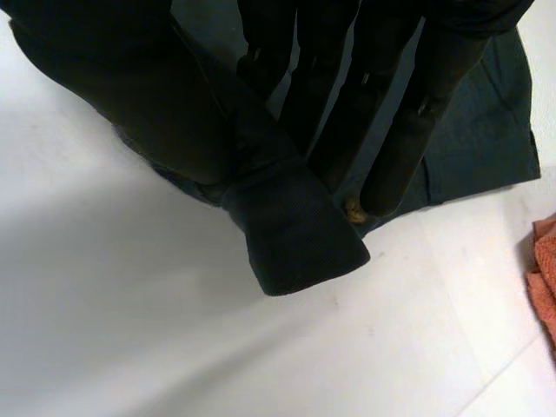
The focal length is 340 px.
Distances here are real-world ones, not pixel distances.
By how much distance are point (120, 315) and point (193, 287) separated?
0.132 feet

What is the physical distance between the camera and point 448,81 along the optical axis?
0.359 ft

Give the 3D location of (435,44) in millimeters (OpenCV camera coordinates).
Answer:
(48, -48, 102)

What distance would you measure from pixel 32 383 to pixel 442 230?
297 mm

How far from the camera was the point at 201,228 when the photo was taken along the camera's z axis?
206 millimetres

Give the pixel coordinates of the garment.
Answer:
(300, 235)

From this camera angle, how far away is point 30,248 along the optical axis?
0.556 feet

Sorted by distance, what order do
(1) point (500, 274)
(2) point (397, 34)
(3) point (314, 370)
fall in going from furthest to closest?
1. (1) point (500, 274)
2. (3) point (314, 370)
3. (2) point (397, 34)

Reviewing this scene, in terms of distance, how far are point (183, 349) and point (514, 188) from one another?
0.358 metres

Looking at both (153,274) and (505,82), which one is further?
(505,82)

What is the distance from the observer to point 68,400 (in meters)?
0.163

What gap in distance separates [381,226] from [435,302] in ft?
0.251

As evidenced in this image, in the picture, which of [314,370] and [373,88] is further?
[314,370]

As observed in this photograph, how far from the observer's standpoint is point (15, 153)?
175mm

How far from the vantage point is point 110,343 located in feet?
0.573

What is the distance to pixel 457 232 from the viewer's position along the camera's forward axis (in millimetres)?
301

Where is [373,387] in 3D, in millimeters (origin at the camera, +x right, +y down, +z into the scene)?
(67, 124, 232)

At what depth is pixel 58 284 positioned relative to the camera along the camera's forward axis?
17.1 centimetres
